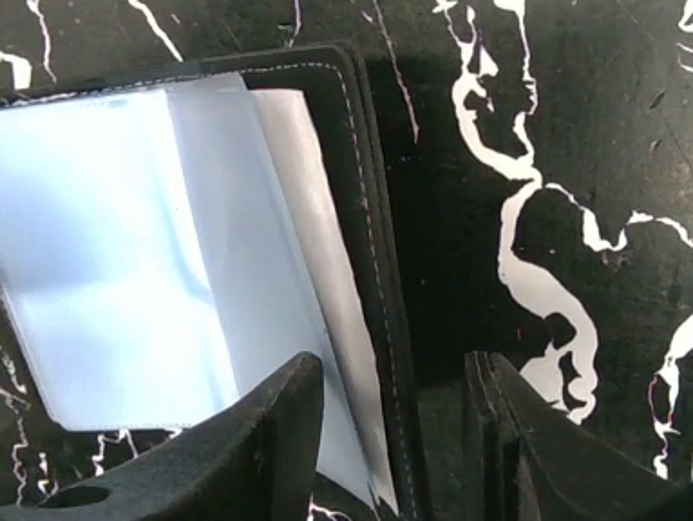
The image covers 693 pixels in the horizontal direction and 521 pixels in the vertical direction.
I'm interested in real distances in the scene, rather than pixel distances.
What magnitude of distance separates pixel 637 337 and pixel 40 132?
16.0 centimetres

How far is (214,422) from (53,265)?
12.0 centimetres

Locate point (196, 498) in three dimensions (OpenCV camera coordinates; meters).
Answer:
(-0.015, 0.024, 0.074)

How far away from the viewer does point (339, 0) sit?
0.549 feet

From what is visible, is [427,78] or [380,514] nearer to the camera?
[427,78]

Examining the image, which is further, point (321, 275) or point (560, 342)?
point (560, 342)

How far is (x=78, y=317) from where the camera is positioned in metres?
0.209

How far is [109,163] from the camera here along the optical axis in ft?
0.618

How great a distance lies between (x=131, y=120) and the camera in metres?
0.182

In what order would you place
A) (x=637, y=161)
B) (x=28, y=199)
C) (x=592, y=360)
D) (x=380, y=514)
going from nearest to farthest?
(x=637, y=161)
(x=592, y=360)
(x=28, y=199)
(x=380, y=514)

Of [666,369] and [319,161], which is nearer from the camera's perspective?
[319,161]

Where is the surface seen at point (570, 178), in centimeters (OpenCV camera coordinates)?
(5.3, -1.9, 16.4)

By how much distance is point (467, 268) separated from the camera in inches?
7.12

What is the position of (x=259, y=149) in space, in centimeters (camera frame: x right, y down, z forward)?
(-1.7, -2.2, 14.9)

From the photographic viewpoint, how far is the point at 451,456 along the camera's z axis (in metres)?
0.203

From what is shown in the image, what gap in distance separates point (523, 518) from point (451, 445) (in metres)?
0.119

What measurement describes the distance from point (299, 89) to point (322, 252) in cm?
3.3

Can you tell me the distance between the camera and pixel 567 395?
185mm

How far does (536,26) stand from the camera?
0.510 ft

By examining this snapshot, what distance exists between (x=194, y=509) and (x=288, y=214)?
87 mm

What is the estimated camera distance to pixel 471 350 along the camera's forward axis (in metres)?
0.189

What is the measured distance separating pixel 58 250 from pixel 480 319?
0.116 meters

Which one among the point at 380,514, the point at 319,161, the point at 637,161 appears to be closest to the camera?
the point at 319,161
